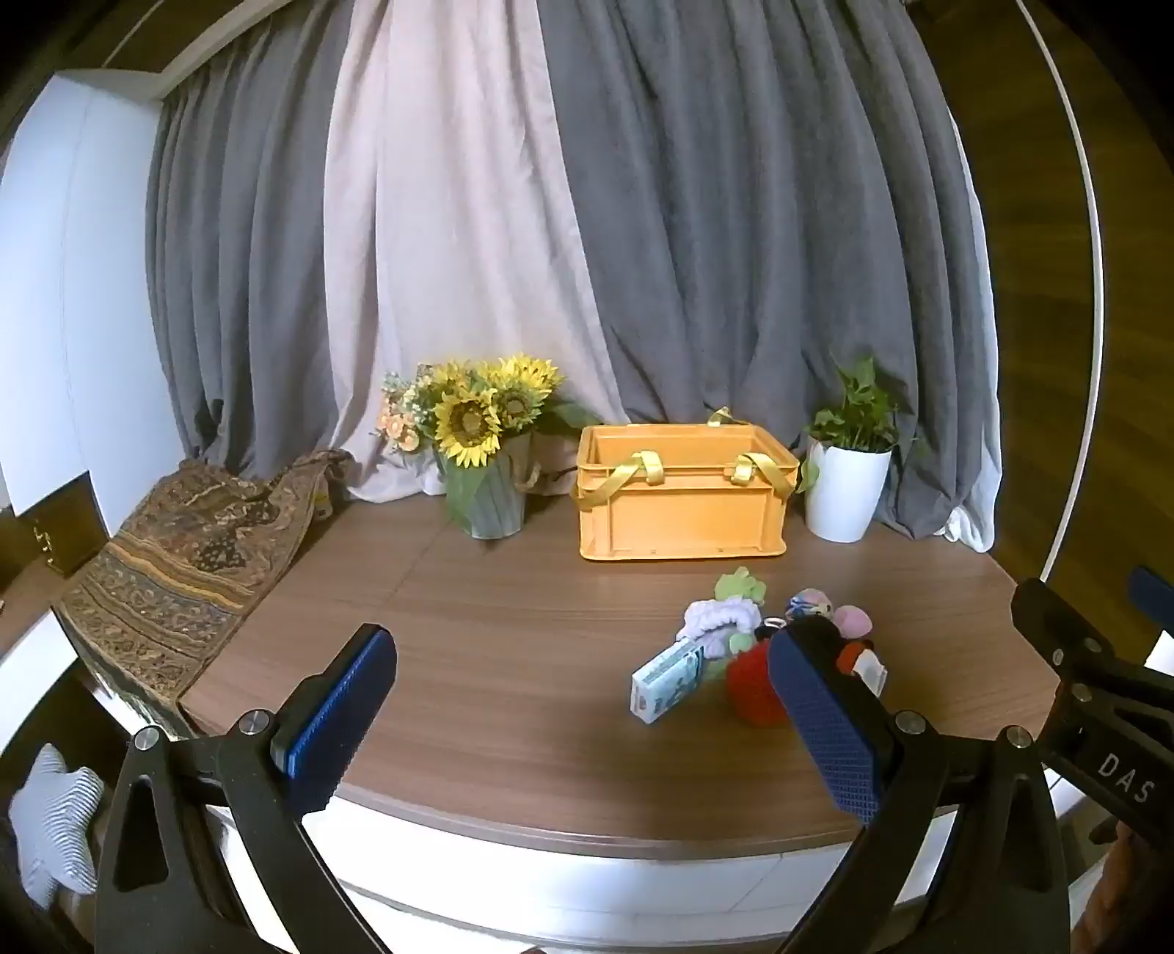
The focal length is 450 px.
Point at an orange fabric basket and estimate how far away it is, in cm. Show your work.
Location: (658, 492)
Edge pixels: (572, 493), (794, 486)
Span in the image = sqrt((794 - 572)^2 + (493 - 486)^2) = 222 px
Real span: about 29.0 cm
Depth = focal length * real span / span in the image = 450 * 29.0 / 222 = 58.8 cm
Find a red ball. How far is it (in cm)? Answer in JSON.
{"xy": [752, 693], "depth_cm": 34.0}
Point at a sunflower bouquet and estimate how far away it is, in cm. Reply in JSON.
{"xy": [462, 412], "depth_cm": 54.3}
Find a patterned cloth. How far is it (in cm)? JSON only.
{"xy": [210, 541], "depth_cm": 59.7}
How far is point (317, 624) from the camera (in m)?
0.494
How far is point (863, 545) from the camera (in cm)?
60.1
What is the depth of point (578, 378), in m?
0.723
